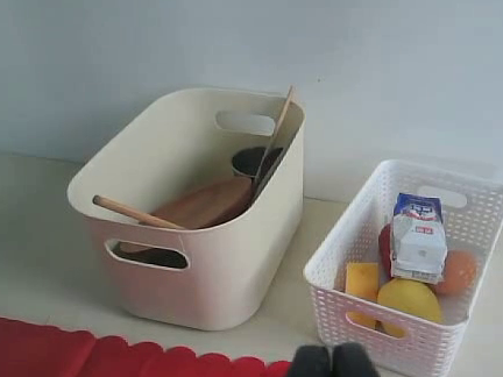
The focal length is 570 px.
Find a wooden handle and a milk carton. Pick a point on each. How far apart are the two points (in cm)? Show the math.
Wooden handle: at (155, 221), depth ≈ 46.6 cm
Milk carton: at (419, 241), depth ≈ 53.0 cm
Offset in the image plane ≈ 22.6 cm
Depth offset = 53.0 − 46.6 = 6.4 cm
Distance = √(offset in the image plane² + depth offset²) = √(22.6² + 6.4²) = 23.5 cm
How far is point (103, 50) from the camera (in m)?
0.690
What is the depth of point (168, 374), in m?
0.532
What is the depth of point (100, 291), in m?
0.621
